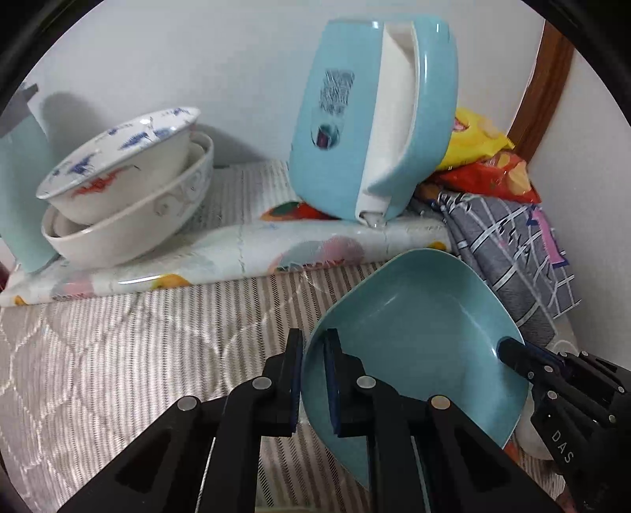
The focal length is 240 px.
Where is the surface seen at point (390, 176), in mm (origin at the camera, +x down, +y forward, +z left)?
(-68, 153, -55)

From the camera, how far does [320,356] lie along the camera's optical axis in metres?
0.112

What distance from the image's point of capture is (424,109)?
0.104 m

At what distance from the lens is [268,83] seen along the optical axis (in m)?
0.225

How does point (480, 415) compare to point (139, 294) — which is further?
point (139, 294)

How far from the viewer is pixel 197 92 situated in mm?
206

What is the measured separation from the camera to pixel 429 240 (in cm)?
21.8

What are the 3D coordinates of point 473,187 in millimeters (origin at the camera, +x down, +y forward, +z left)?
(-119, 262, -221)

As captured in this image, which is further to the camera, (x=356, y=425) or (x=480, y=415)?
(x=480, y=415)

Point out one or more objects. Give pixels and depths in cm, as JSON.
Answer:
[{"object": "folded fruit-print sheet", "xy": [221, 261], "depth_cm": 18.0}]

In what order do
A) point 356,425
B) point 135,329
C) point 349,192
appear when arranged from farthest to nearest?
point 349,192
point 135,329
point 356,425

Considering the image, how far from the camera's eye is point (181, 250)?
18.6 centimetres

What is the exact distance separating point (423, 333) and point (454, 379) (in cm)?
4.1

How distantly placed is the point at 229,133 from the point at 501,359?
1.233ft

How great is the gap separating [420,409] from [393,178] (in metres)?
0.142

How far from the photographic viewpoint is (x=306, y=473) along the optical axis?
4.85 inches

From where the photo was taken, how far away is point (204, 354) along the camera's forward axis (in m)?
0.162

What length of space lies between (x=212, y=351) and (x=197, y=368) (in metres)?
0.018
